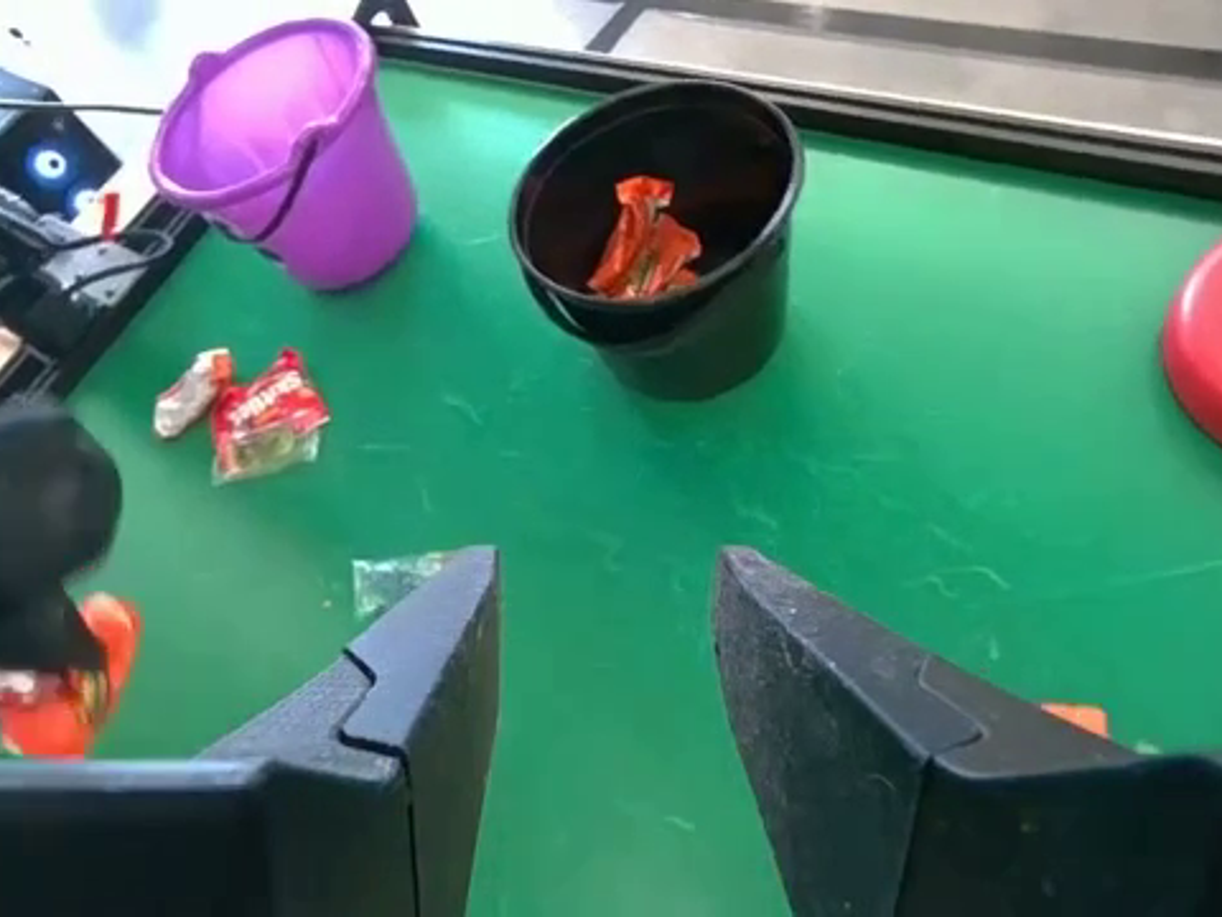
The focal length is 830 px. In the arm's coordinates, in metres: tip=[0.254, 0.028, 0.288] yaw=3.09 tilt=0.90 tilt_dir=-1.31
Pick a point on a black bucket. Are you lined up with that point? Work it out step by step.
Black bucket: at (686, 342)
Spot straight below the gripper: (817, 797)
Offset right in the image ≈ -0.027 m
Offset up in the image ≈ 0.201 m
Image right, in the arm's axes = (cos(yaw), sin(yaw)) = (cos(3.09), sin(3.09)) = (-0.999, 0.052)
Image up, in the arm's axes = (-sin(yaw), cos(yaw)) = (-0.052, -0.999)
Move = offset right × image right + offset up × image up = -0.027 × (-0.999, 0.052) + 0.201 × (-0.052, -0.999) = (0.017, -0.202) m
Target = tip + move = (0.254, 0.028) + (0.017, -0.202) = (0.271, -0.174) m
Distance to move = √(0.017² + (-0.202)²) = 0.203 m
Lined up (within 0.02 m)? 0.203 ≥ 0.02, so no
